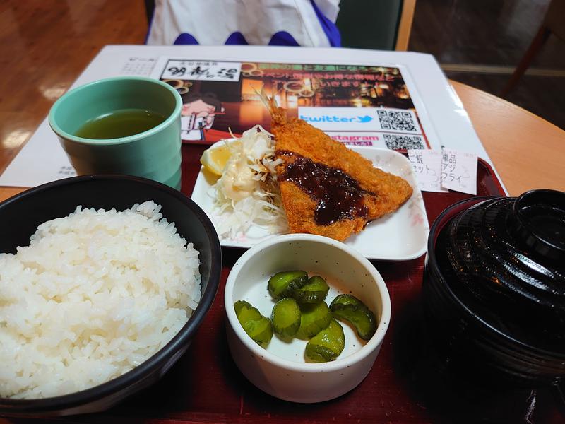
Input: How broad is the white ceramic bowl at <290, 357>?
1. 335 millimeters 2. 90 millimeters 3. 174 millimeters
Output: 2
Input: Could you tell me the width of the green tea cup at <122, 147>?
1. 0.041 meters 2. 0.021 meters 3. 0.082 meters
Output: 3
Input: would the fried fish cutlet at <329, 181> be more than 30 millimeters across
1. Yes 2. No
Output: 1
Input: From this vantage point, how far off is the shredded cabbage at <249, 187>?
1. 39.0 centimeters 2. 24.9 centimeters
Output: 1
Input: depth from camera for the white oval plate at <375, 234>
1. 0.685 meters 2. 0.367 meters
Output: 2
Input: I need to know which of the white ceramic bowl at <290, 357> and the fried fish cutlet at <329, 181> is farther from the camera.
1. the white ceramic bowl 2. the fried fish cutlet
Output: 2
